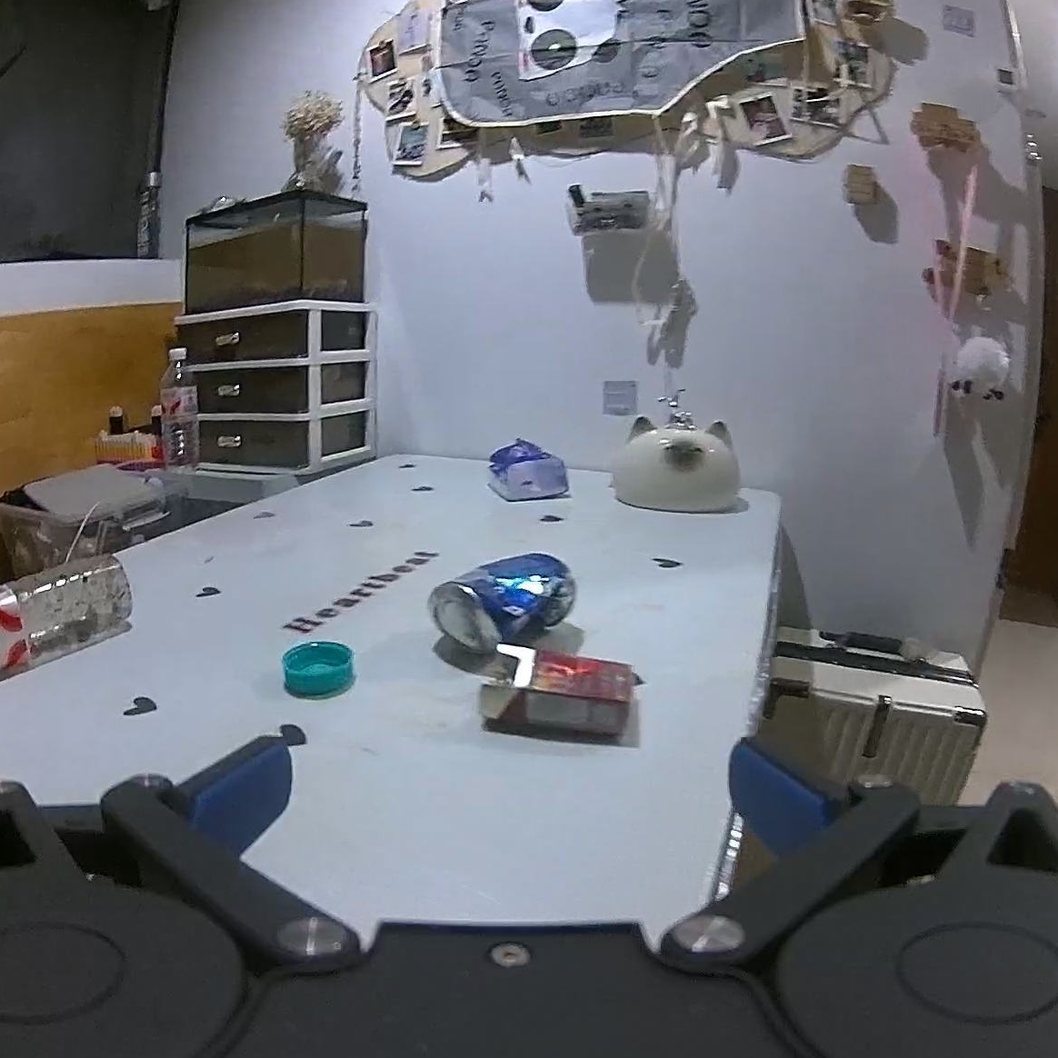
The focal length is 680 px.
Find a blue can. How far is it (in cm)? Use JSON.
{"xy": [488, 606], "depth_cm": 45.9}
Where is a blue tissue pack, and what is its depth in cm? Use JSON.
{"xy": [524, 472], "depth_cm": 91.5}
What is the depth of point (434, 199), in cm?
107.5
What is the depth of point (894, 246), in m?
0.814
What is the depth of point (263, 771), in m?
0.117
